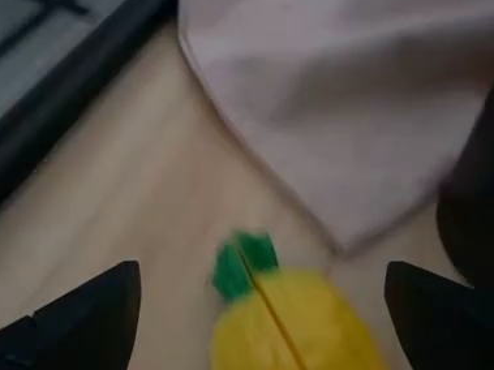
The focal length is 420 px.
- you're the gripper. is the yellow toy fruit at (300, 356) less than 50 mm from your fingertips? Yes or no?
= Yes.
